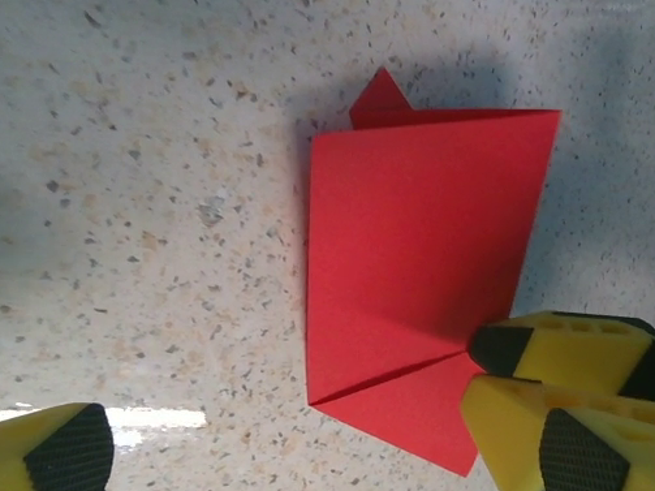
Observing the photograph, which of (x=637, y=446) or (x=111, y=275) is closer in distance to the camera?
(x=637, y=446)

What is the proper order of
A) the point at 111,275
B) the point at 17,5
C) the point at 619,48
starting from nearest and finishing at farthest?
the point at 17,5 → the point at 111,275 → the point at 619,48

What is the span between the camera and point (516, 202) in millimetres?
187

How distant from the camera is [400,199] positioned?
0.537 feet

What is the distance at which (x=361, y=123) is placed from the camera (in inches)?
6.26

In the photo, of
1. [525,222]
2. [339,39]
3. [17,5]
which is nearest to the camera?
[17,5]

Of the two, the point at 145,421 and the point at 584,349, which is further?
the point at 584,349

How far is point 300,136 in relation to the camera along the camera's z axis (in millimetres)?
150

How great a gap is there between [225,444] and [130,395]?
0.041 metres

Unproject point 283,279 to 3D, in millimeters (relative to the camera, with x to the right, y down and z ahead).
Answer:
(-14, 11, 161)

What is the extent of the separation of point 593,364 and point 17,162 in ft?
0.663

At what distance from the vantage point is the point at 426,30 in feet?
0.555

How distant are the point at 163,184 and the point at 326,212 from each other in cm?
4.8

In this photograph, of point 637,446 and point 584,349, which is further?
point 584,349

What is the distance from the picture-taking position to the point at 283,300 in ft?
0.534

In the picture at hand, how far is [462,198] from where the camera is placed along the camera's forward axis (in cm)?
17.5

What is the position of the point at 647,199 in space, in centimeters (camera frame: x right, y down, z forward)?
(20.2, -2.9, 32.1)

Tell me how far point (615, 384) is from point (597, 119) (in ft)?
0.437

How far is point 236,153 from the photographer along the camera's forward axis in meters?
0.139

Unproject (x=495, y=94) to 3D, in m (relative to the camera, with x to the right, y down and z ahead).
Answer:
(0.066, -0.060, 0.200)

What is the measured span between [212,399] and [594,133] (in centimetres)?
22.3

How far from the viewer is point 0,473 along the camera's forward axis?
0.214 feet

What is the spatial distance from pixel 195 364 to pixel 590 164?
0.222 m
